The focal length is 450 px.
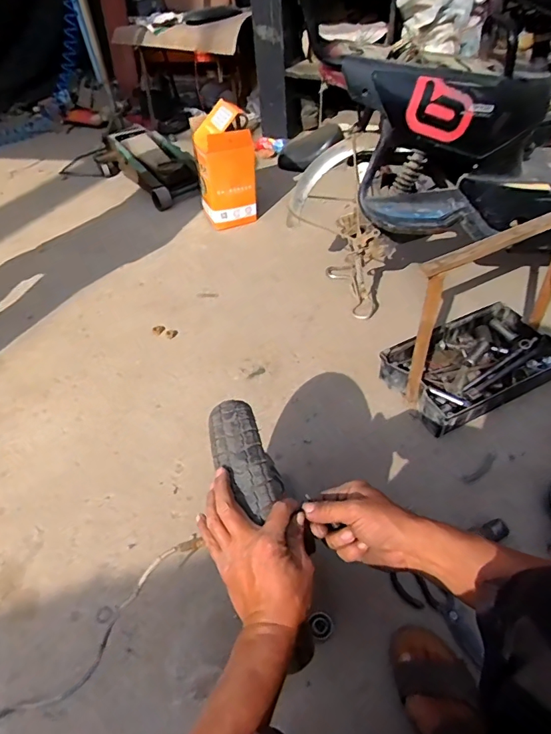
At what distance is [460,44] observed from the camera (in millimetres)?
1103

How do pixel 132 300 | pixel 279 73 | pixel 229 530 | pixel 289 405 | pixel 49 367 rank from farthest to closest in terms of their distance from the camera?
pixel 279 73
pixel 132 300
pixel 49 367
pixel 289 405
pixel 229 530

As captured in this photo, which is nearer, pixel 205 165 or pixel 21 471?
pixel 21 471

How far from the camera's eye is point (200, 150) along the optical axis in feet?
4.17

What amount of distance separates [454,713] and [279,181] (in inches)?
58.85

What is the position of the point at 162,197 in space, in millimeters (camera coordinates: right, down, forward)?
(-370, -558, 1483)

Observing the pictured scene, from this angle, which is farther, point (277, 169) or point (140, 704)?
point (277, 169)

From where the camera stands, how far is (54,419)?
3.290 feet

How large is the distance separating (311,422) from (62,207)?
1.21 metres

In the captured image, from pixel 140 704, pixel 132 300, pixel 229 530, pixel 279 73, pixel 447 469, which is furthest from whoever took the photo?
pixel 279 73

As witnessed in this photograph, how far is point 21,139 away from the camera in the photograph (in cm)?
193.9

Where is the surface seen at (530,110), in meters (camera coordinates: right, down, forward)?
(0.380, -0.383, 0.675)

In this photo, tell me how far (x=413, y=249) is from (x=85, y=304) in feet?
2.94

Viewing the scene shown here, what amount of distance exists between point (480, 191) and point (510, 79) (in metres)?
0.19

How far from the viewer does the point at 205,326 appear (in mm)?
1166

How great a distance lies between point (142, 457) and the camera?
0.94 metres

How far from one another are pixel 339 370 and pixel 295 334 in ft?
0.52

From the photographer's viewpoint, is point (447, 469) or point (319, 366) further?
point (319, 366)

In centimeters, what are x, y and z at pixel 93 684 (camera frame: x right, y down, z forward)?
(-26.8, 46.8, 66.5)

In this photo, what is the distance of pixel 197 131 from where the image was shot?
4.223 ft

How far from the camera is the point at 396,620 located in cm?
69.8

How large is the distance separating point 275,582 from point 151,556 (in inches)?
17.86

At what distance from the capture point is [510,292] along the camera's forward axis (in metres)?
1.05
